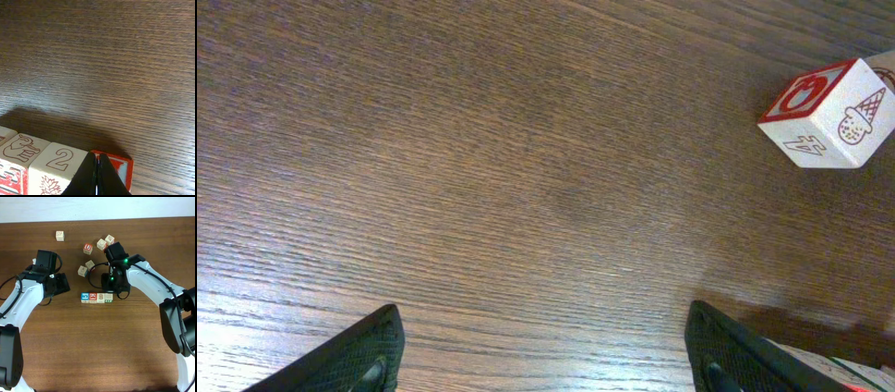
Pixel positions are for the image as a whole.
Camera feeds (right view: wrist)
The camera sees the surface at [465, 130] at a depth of 14.5cm.
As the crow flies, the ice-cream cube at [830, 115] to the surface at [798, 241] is 6.6cm.
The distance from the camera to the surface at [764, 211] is 16.5cm.
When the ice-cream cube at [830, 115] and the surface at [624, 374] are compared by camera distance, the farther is the surface at [624, 374].
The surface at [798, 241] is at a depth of 16.9cm.
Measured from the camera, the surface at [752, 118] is 16.0cm away.
